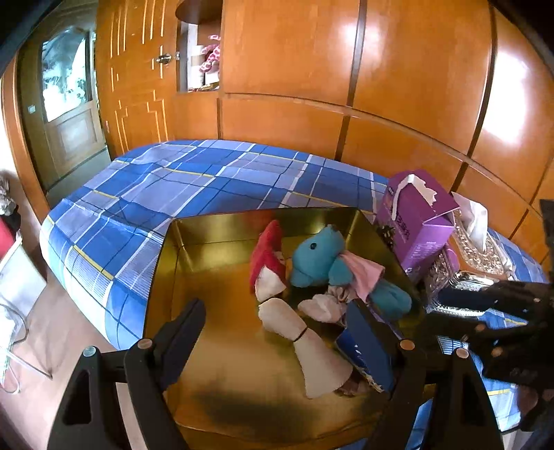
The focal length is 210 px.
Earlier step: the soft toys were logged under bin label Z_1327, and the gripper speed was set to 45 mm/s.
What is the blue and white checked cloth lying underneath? The large gold-coloured tray
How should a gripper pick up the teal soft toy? Close the fingers gently around its body so the soft fabric is squeezed but not torn.
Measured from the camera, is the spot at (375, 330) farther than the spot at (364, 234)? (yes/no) No.
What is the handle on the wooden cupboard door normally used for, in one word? Opening
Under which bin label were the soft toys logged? Z_1327
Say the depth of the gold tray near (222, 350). 20.5 cm.
